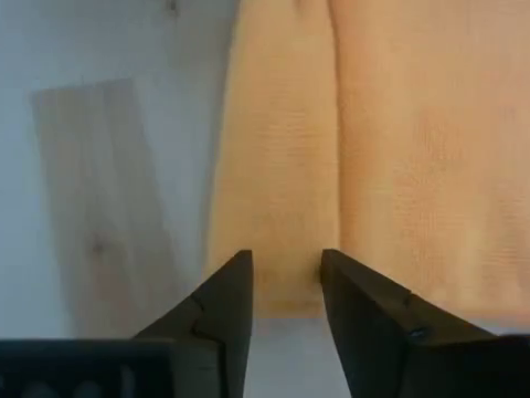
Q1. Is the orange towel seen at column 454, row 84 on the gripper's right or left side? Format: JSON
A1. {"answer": "right"}

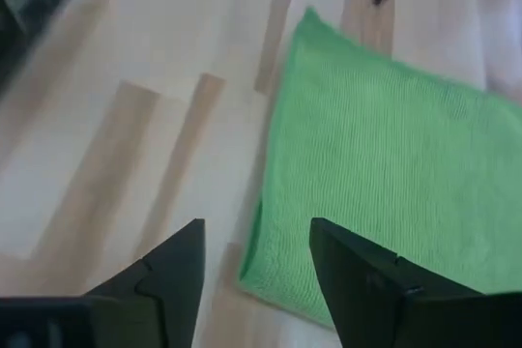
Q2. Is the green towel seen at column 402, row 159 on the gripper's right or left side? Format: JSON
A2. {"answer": "right"}

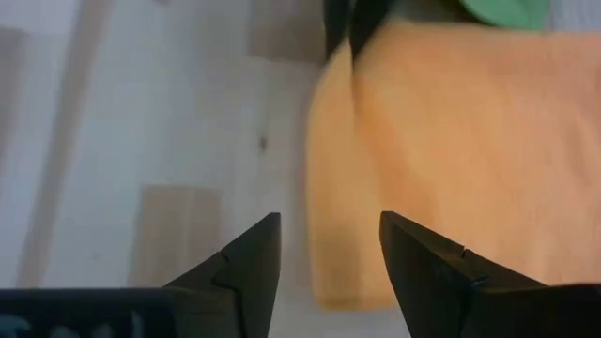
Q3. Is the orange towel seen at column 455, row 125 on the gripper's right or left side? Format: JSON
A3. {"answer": "right"}

